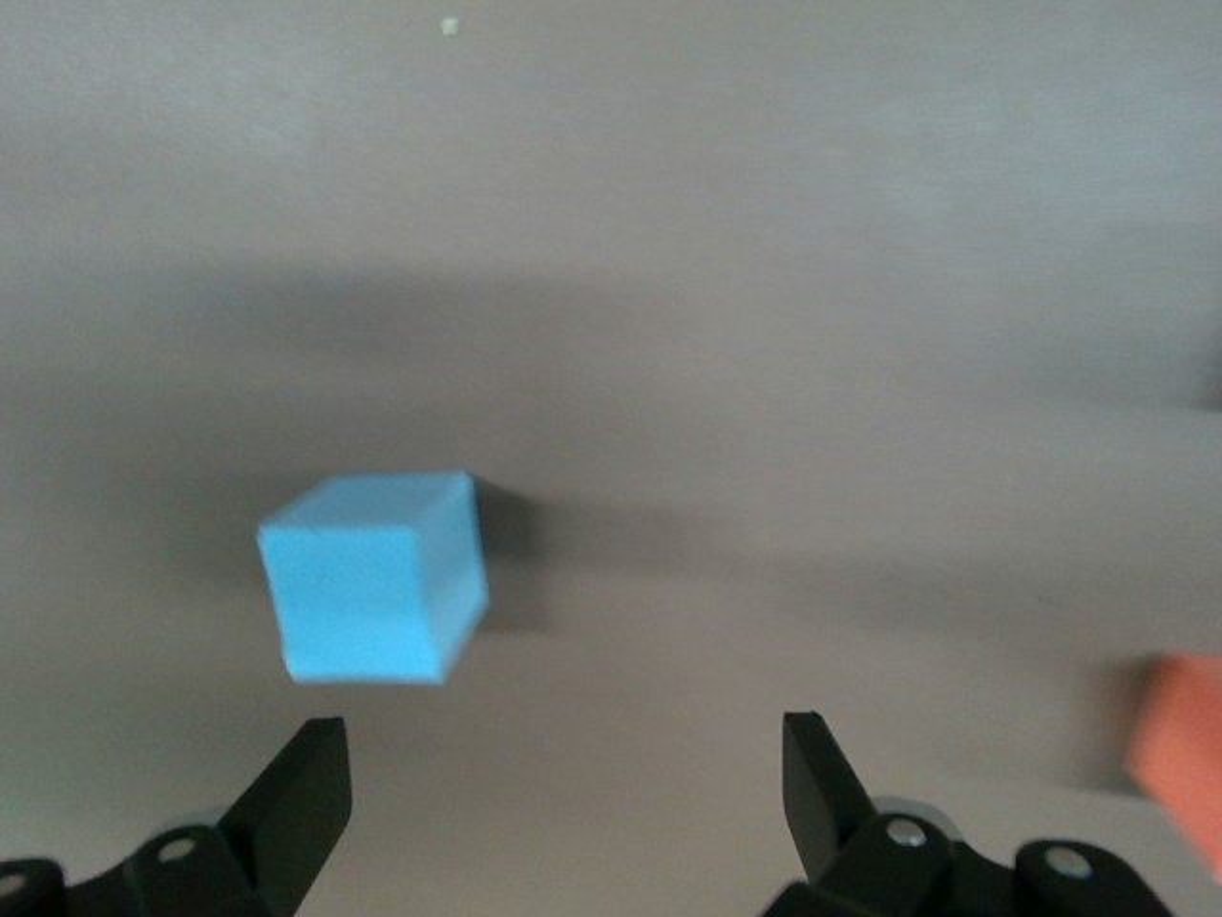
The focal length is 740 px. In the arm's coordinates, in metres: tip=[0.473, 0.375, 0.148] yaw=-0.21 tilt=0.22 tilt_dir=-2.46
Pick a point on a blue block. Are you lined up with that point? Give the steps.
Blue block: at (371, 558)
Spot straight below the gripper: (635, 503)
Gap right in the picture ≈ -0.077 m
Gap up in the picture ≈ 0.007 m, ignoring height (the point only appears below the landing spot because of the viewpoint)
Picture right, in the arm's axes = (cos(yaw), sin(yaw)) = (cos(-0.21), sin(-0.21)) = (0.978, -0.208)
Picture up, in the arm's axes = (-sin(yaw), cos(yaw)) = (0.208, 0.978)
Move = gap right * picture right + gap up * picture up = -0.077 * (0.978, -0.208) + 0.007 * (0.208, 0.978) = (-0.074, 0.023) m
Goal = tip + move = (0.473, 0.375) + (-0.074, 0.023) = (0.399, 0.398) m
Distance to move = sqrt((-0.074)^2 + 0.023^2) = 0.077 m
Lined up (within 0.02 m)? 0.077 >= 0.02, so no
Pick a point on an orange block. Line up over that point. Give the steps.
Orange block: at (1177, 736)
Spot straight below the gripper: (635, 503)
Gap right in the picture ≈ 0.213 m
Gap up in the picture ≈ -0.081 m
Picture right, in the arm's axes = (cos(yaw), sin(yaw)) = (cos(-0.21), sin(-0.21)) = (0.978, -0.208)
Picture up, in the arm's axes = (-sin(yaw), cos(yaw)) = (0.208, 0.978)
Move = gap right * picture right + gap up * picture up = 0.213 * (0.978, -0.208) + (-0.081) * (0.208, 0.978) = (0.191, -0.124) m
Goal = tip + move = (0.473, 0.375) + (0.191, -0.124) = (0.664, 0.251) m
Distance to move = sqrt(0.191^2 + (-0.124)^2) = 0.228 m
Already lined up (within 0.02 m)? 0.228 >= 0.02, so no
